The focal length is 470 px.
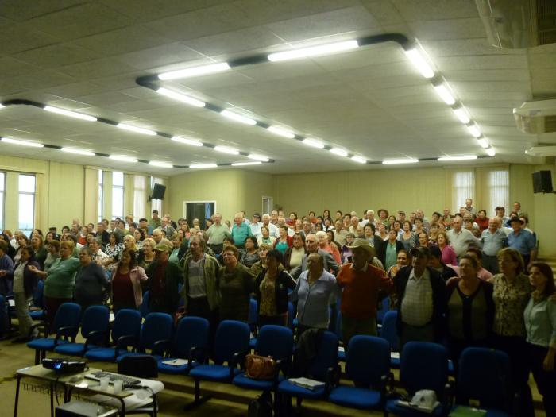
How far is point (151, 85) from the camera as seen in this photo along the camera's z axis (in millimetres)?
6023

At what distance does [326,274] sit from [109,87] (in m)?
3.98

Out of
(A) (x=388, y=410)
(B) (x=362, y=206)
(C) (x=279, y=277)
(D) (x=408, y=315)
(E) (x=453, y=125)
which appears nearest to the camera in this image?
(A) (x=388, y=410)

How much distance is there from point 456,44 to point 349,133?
520cm

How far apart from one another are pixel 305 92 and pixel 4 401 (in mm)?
5025

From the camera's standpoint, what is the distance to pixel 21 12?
13.0 feet

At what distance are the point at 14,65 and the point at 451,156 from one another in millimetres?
11034

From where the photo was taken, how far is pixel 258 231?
1020 cm

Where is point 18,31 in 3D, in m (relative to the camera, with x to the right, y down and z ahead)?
(-2.42, -1.65, 4.39)

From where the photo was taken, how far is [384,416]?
3596 mm

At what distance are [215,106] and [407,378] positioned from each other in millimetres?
5088

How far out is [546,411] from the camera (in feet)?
11.1

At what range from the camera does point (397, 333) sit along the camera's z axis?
424 cm

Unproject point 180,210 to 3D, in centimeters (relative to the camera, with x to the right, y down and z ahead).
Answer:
(-357, 6, 1723)

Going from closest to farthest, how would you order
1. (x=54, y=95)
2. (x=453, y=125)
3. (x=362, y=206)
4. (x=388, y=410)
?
(x=388, y=410)
(x=54, y=95)
(x=453, y=125)
(x=362, y=206)

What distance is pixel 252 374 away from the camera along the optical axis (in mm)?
3977

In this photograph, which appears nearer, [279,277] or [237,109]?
[279,277]

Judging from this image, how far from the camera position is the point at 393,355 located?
175 inches

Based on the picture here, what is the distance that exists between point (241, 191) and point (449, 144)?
7.41 metres

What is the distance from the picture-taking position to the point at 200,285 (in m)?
5.16

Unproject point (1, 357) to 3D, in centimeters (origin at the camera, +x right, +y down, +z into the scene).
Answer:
(-353, 190, 599)

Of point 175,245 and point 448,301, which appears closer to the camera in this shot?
point 448,301

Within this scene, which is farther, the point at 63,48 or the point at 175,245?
the point at 175,245
